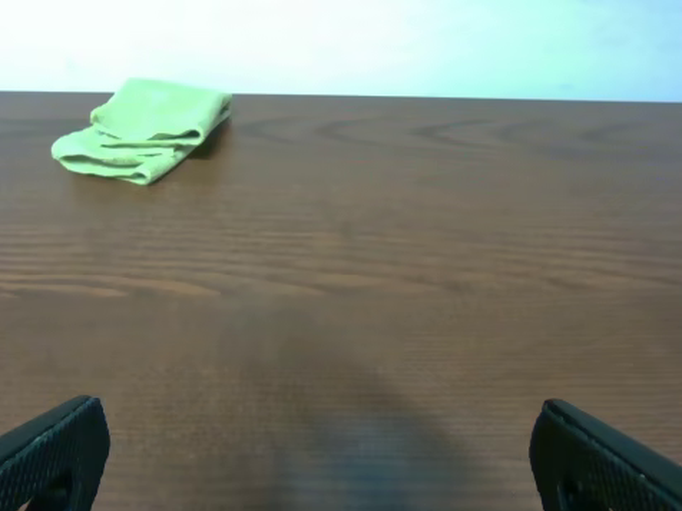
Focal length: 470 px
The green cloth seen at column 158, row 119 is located 17 inches from the end effector's fingertips.
